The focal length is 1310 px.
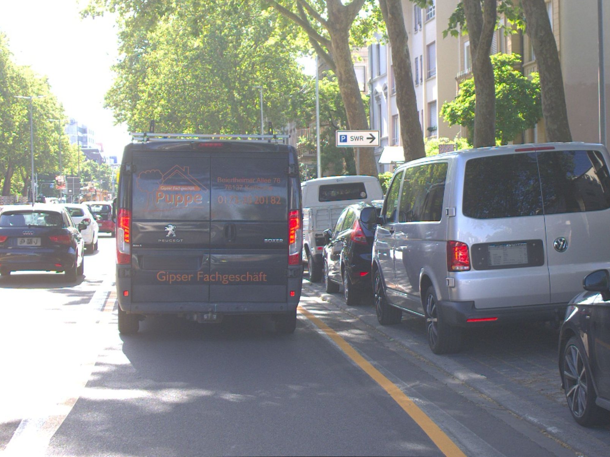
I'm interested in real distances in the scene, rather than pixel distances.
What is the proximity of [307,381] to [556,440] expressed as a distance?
3078 mm

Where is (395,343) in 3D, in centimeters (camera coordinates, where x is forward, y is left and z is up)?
(1409, -98, -123)

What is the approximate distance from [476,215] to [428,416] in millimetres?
2960

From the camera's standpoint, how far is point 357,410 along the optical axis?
976 centimetres

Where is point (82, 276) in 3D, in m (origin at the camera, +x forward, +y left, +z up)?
(23.81, 4.04, -0.87)

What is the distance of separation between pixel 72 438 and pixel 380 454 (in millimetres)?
2017

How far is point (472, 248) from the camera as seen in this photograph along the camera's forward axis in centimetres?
1177

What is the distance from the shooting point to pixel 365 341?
1427cm

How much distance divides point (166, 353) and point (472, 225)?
3342mm

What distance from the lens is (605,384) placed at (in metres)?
8.15

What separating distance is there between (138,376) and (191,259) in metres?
2.56

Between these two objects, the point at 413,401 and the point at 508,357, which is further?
the point at 508,357

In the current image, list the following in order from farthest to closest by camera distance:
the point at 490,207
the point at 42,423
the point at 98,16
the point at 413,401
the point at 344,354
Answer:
the point at 98,16, the point at 344,354, the point at 490,207, the point at 413,401, the point at 42,423

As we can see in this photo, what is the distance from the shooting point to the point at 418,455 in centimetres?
790

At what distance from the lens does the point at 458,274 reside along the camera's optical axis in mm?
11909

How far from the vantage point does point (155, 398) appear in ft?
33.3

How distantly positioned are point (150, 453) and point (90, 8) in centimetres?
3032

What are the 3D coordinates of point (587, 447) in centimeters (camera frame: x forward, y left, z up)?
(804, -174, -134)

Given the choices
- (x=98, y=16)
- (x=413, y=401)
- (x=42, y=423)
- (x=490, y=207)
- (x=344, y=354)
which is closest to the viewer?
(x=42, y=423)

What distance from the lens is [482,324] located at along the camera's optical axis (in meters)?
11.7

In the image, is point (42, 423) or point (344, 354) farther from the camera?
point (344, 354)

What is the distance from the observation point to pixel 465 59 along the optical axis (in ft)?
200

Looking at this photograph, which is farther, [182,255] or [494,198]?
[182,255]
